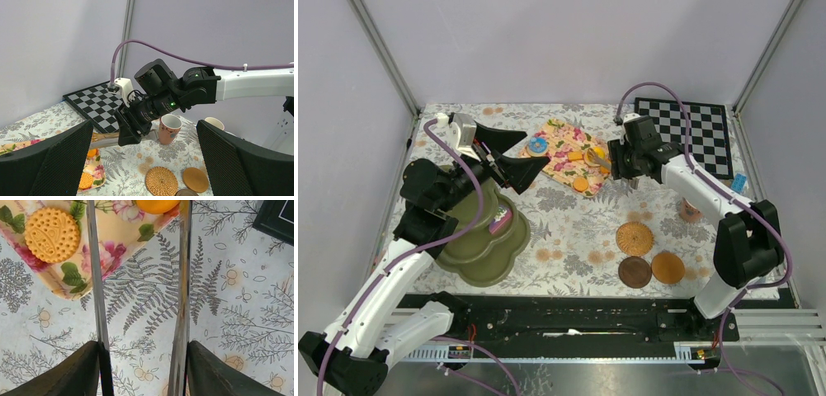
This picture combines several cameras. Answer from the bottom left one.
Prompt: In the direction the fingers point, how far is the round biscuit seen at 51,233 ahead of the jaws? In mm, please.
Response: 133mm.

